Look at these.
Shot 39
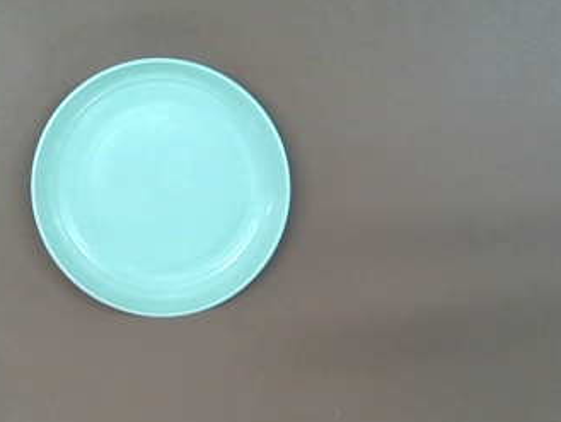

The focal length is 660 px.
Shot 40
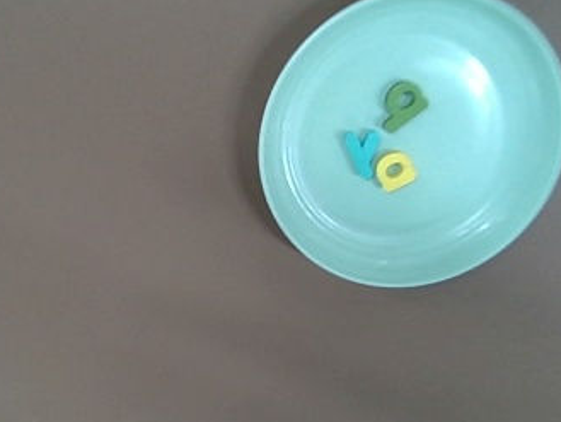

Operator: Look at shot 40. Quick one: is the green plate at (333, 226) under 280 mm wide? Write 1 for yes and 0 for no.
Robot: 1
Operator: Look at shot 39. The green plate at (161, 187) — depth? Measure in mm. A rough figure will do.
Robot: The depth is 525 mm.
